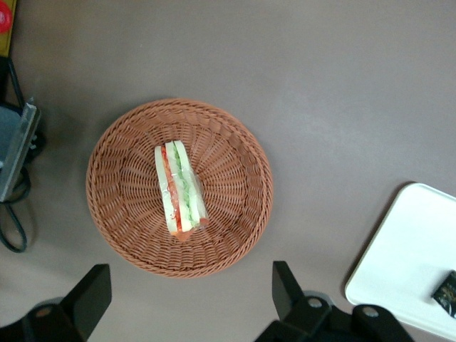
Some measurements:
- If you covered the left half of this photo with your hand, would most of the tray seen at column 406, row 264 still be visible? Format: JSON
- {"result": "yes"}
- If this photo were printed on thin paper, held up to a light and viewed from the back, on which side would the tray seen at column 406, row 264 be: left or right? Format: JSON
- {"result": "left"}
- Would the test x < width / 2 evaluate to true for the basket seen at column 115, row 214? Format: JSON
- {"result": "yes"}
